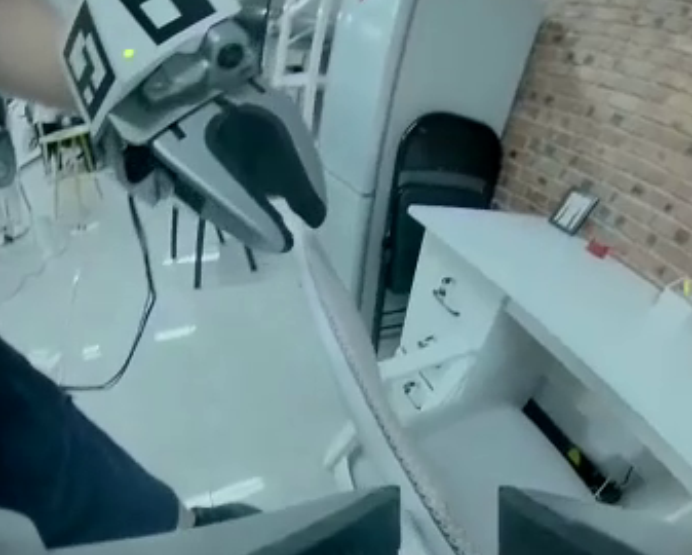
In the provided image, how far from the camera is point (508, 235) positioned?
2.411 feet

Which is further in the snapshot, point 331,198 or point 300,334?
point 300,334

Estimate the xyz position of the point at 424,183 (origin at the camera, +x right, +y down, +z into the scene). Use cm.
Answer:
(24.4, -31.7, 101.3)

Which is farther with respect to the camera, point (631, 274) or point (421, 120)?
point (421, 120)

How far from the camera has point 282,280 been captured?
1.793 m

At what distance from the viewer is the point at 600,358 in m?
0.347

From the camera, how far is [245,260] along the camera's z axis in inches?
76.86

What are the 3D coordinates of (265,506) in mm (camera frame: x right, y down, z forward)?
(-279, 647, 786)

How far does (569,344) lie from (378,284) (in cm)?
81.6

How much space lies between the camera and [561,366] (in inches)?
32.51

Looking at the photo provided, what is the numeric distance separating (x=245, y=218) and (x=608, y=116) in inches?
43.34

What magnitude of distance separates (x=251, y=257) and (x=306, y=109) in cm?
85.4

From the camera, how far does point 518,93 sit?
40.70 inches

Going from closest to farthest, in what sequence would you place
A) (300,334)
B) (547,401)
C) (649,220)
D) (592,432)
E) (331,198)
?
(649,220)
(592,432)
(547,401)
(331,198)
(300,334)

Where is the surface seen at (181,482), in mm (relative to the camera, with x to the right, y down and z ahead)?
(-556, 592, 843)

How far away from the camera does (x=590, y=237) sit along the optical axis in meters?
0.808

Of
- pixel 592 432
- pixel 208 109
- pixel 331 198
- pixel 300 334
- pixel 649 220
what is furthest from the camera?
pixel 300 334

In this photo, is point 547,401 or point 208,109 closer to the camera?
point 208,109

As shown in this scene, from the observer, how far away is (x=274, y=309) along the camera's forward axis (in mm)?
1576

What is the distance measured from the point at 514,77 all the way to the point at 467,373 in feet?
3.405

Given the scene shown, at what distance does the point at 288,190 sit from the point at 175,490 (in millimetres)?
1034

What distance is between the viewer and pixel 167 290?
1659 millimetres

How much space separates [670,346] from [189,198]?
2.455 ft
